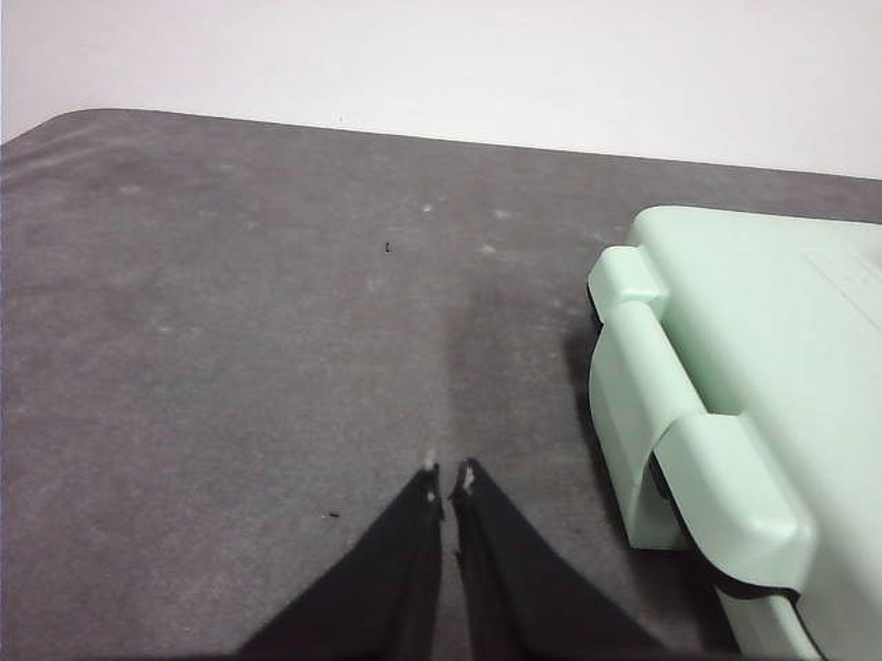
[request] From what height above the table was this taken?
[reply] 20.6 cm
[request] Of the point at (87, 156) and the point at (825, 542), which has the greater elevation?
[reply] the point at (825, 542)
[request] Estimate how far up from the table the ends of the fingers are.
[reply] 11.4 cm
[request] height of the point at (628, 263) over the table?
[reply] 7.8 cm
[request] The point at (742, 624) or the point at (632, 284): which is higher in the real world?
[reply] the point at (632, 284)
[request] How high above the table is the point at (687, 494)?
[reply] 6.5 cm
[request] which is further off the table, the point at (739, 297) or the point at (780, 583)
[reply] the point at (739, 297)
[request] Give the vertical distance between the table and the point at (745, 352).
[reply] 8.7 cm
